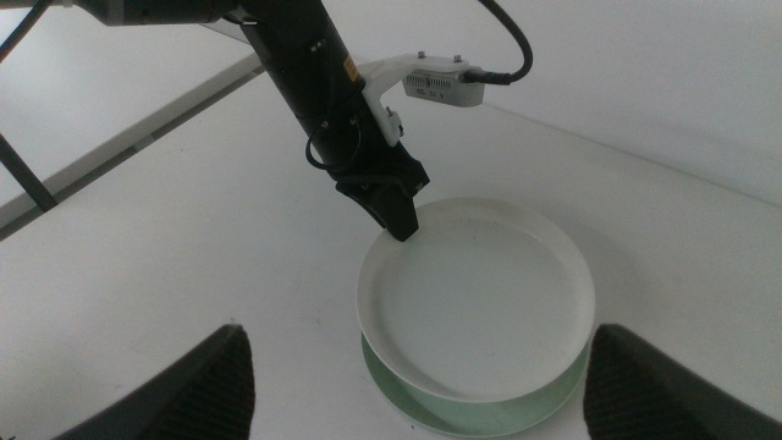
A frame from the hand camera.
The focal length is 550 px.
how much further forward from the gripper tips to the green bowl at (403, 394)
26.7 cm
